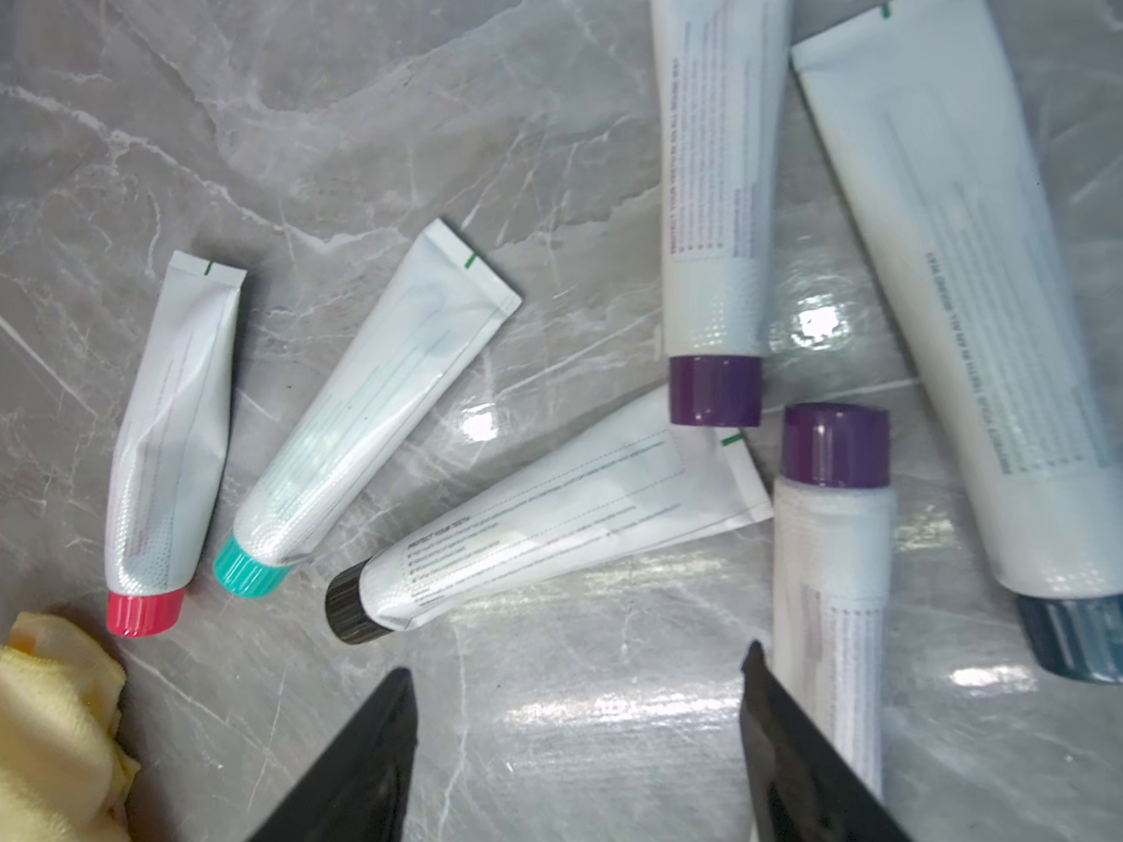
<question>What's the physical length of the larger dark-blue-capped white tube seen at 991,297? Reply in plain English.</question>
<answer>Approximately 17.1 centimetres.</answer>
